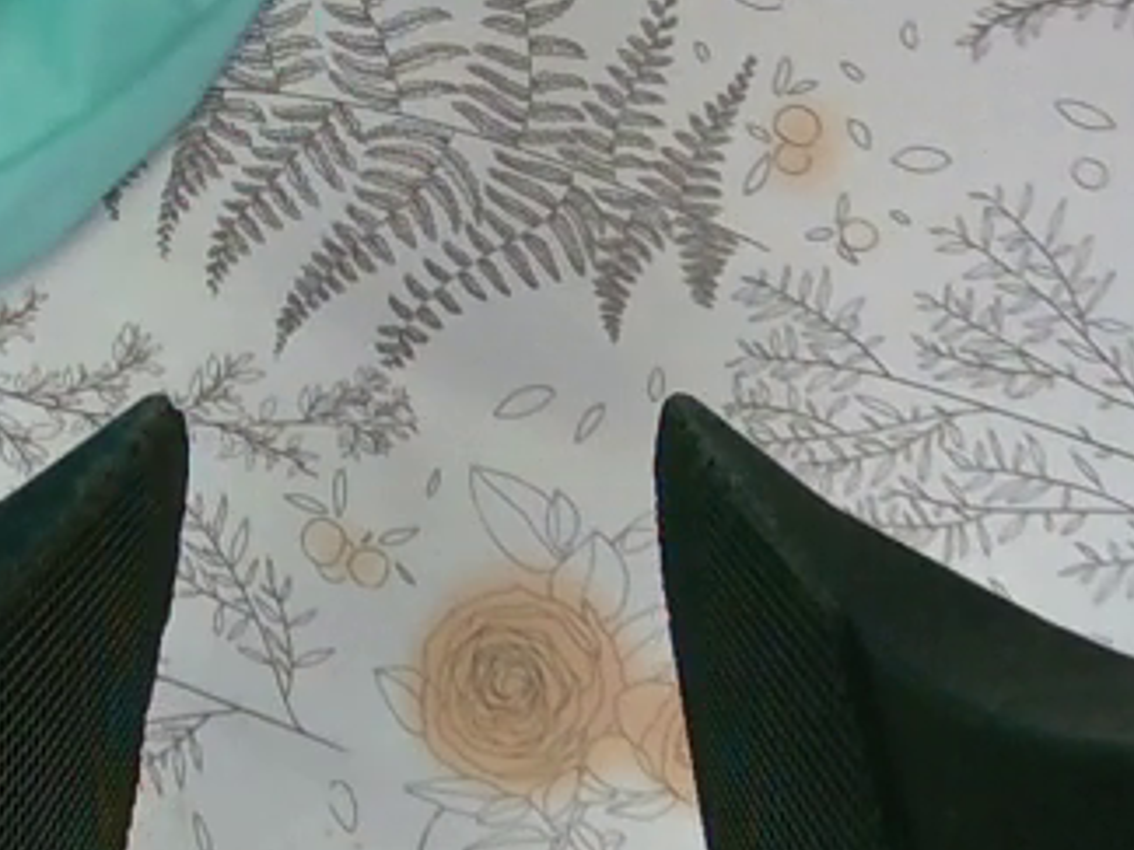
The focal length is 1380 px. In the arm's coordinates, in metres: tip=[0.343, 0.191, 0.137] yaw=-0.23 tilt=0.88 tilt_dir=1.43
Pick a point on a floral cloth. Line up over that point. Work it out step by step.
Floral cloth: pixel (841, 8)
Spot straight below the gripper: (492, 350)
Offset right in the picture ≈ 0.067 m
Offset up in the picture ≈ 0.067 m
Picture right, in the arm's axes = (cos(yaw), sin(yaw)) = (cos(-0.23), sin(-0.23)) = (0.974, -0.228)
Picture up, in the arm's axes = (-sin(yaw), cos(yaw)) = (0.228, 0.974)
Move = offset right * picture right + offset up * picture up = 0.067 * (0.974, -0.228) + 0.067 * (0.228, 0.974) = (0.081, 0.050) m
Goal = tip + move = (0.343, 0.191) + (0.081, 0.050) = (0.424, 0.241) m
Length of the move = sqrt(0.081^2 + 0.050^2) = 0.095 m
Lined up before moving (within 0.02 m)? 0.095 >= 0.02, so no
